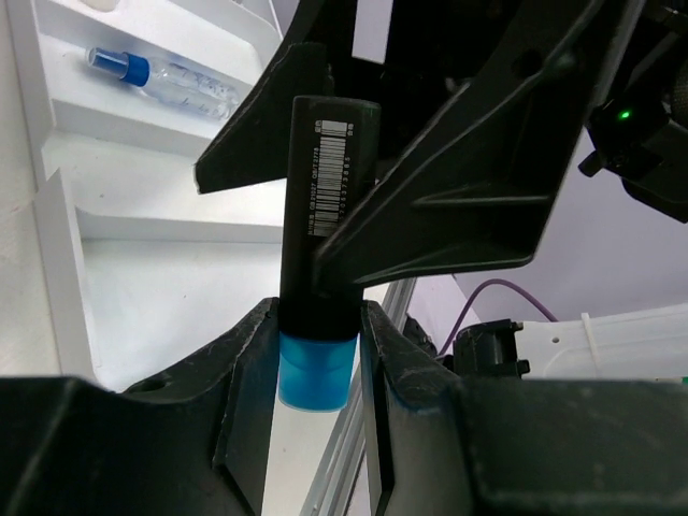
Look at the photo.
What distance is the marker at (300, 215) from the camera at?
Options: 20 cm | 12 cm
12 cm
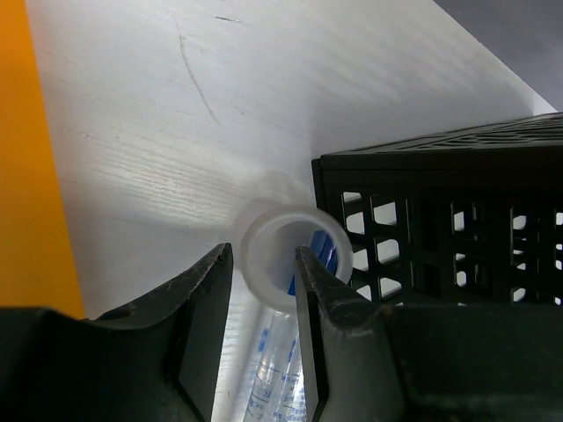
What distance is the point at (356, 139) from the camera at?
Options: 6 cm | 12 cm | 20 cm
20 cm
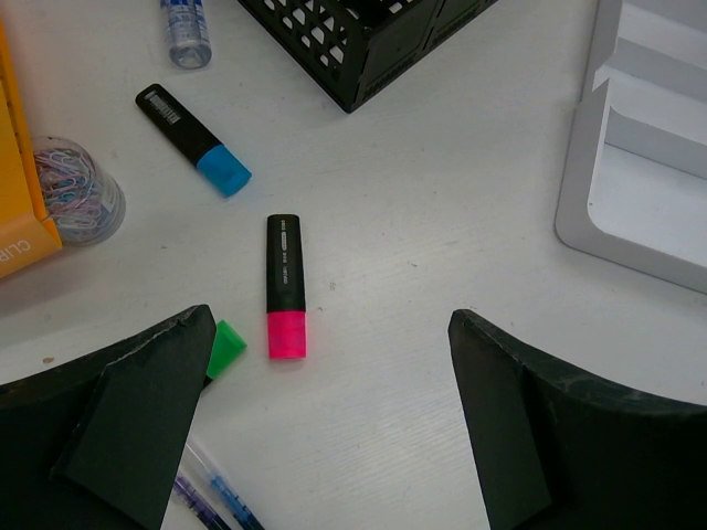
What distance is the desk at (442, 199) from the camera at?
Options: 35 cm | 17 cm
35 cm
